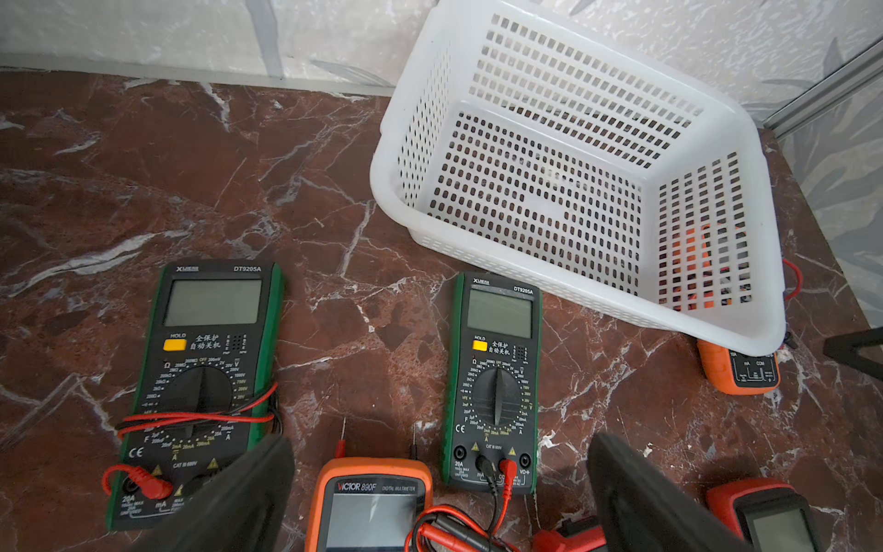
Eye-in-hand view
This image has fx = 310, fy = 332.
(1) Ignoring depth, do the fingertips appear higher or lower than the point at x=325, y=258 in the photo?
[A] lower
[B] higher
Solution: [A] lower
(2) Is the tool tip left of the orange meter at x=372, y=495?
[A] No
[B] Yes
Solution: [A] No
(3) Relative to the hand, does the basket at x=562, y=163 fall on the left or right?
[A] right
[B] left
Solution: [A] right
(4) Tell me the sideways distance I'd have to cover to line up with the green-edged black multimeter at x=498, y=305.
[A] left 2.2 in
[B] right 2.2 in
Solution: [B] right 2.2 in
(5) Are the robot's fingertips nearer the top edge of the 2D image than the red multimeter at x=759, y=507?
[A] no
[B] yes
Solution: [B] yes
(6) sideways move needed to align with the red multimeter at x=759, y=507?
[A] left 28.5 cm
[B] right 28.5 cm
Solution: [B] right 28.5 cm
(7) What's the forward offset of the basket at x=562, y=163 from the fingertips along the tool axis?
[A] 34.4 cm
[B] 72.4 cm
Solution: [A] 34.4 cm
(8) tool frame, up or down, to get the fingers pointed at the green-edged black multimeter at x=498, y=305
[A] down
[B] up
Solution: [A] down
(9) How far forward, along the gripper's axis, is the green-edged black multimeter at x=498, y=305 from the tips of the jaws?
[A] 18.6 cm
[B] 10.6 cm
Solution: [A] 18.6 cm
